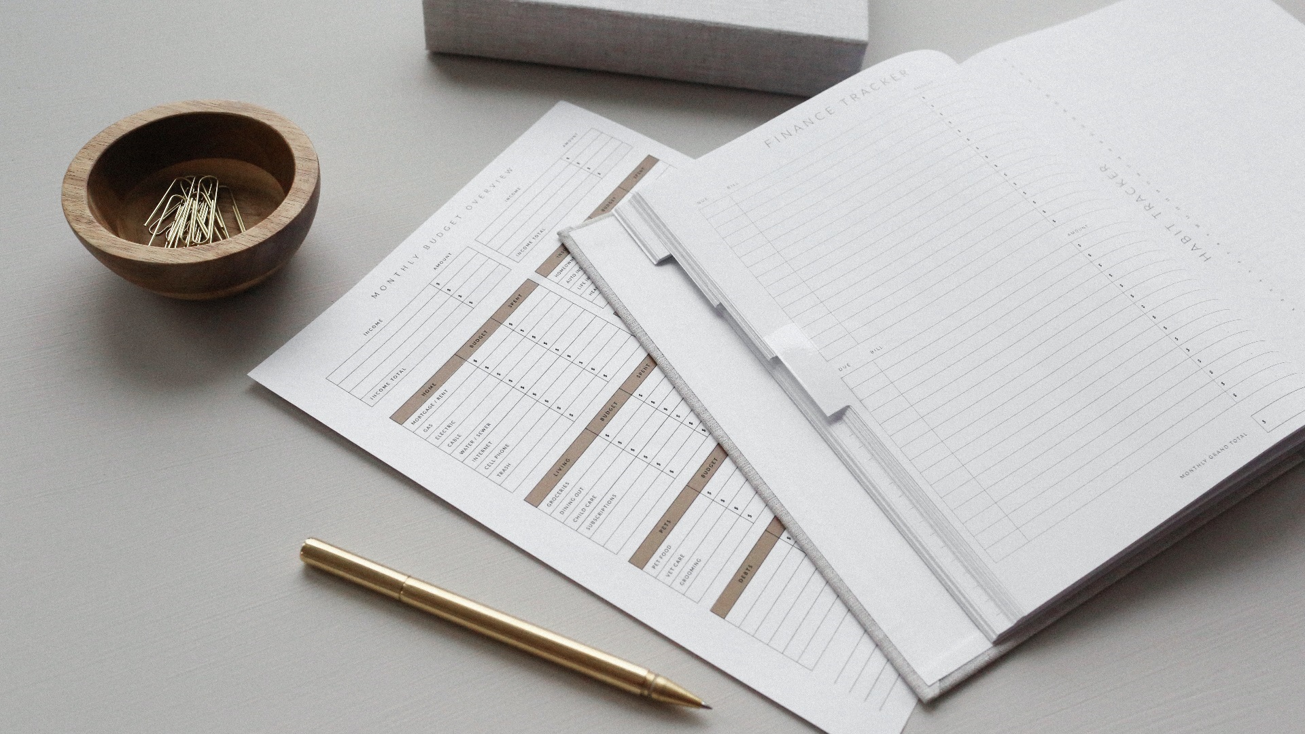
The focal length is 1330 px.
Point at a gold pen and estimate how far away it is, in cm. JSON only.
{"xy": [499, 624], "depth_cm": 39.7}
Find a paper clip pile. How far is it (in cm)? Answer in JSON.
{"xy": [192, 213], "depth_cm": 46.2}
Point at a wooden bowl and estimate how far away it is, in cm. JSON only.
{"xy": [194, 150], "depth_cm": 47.0}
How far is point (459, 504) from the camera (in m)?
0.421
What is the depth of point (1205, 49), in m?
0.534
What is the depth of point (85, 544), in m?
0.410
